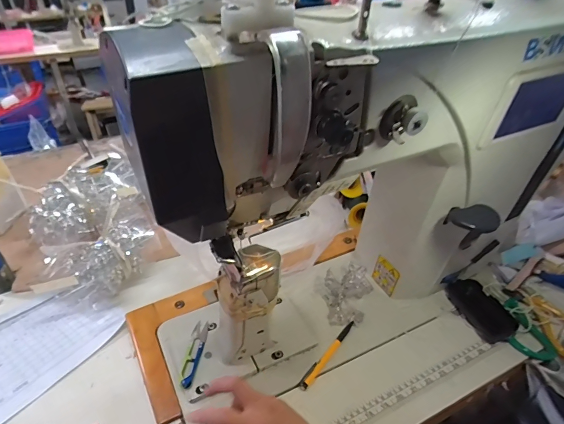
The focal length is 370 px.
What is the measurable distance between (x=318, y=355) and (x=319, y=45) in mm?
406

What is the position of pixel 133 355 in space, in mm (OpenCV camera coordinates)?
(-222, 215, 521)

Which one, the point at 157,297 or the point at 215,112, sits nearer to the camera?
the point at 215,112

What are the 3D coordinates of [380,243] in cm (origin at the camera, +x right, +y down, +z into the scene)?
(16.3, 5.5, 61.9)

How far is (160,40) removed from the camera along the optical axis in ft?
0.805

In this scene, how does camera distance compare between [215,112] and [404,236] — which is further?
[404,236]

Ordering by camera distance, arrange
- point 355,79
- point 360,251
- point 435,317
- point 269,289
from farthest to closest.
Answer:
1. point 360,251
2. point 435,317
3. point 269,289
4. point 355,79

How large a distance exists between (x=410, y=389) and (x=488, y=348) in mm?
141

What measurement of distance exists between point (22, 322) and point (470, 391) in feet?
2.253

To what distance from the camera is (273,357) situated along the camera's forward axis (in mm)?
506

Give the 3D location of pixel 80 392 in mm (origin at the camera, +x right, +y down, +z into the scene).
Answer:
(-278, 249, 473)

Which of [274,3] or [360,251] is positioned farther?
[360,251]

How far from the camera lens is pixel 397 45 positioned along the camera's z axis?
0.289 m

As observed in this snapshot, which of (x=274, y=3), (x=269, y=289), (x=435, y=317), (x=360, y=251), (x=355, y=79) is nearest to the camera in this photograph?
(x=274, y=3)

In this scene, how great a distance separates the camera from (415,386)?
1.586 feet

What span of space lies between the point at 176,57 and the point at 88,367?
480mm

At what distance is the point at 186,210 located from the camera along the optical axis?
29.0 centimetres

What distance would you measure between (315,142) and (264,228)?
0.395 feet

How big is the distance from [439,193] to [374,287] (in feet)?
0.640

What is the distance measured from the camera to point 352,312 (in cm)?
56.2

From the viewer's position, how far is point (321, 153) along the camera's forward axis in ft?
1.029

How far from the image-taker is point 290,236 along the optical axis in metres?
0.762

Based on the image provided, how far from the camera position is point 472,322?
56.2 cm
